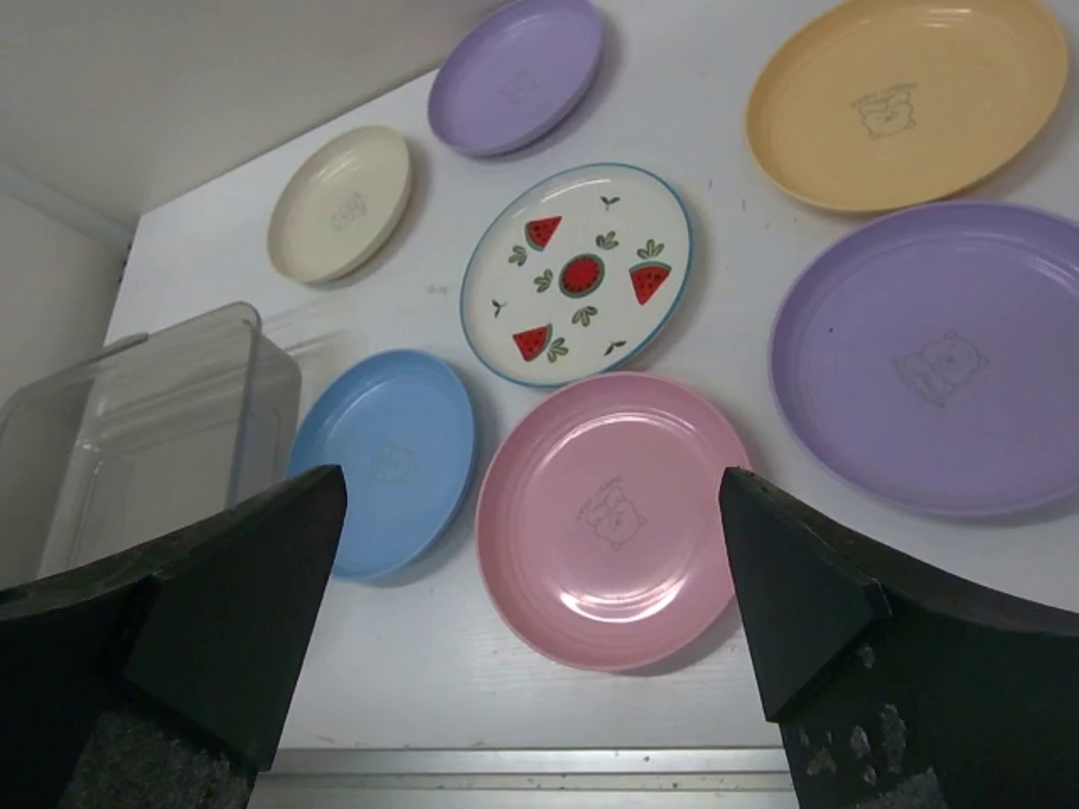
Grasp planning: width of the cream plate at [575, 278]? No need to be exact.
About 208 millimeters.
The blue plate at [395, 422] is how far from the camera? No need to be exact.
About 578 millimeters.
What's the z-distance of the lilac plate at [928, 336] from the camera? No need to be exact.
About 407 millimeters.
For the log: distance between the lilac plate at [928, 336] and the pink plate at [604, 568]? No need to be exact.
About 254 millimeters.
